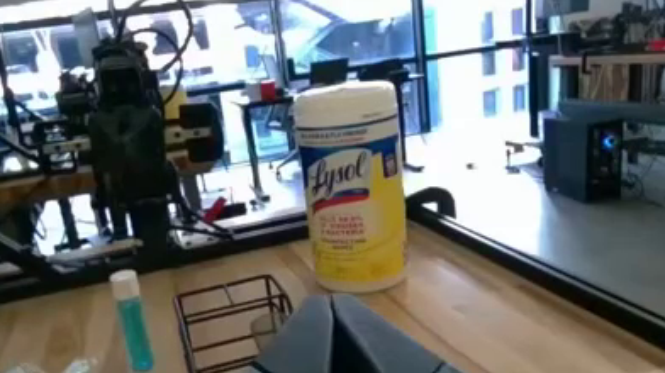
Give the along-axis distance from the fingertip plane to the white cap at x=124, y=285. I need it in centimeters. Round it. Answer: 33 centimetres
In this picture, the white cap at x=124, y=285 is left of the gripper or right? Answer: Left
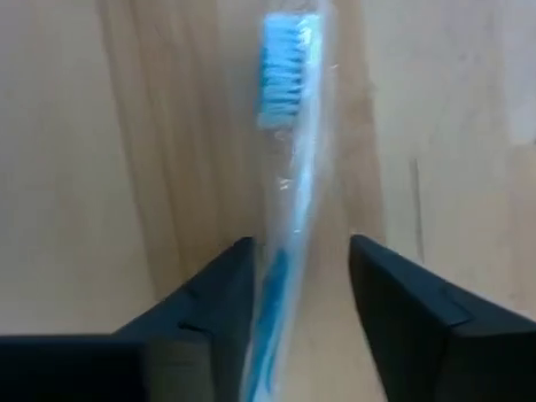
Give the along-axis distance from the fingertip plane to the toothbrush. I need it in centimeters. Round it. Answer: 1 centimetre
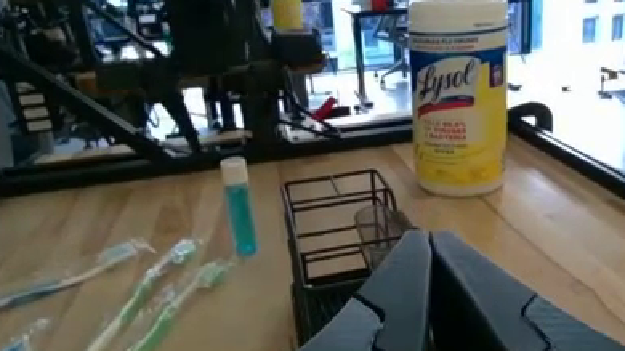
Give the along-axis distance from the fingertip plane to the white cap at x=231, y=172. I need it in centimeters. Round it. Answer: 34 centimetres
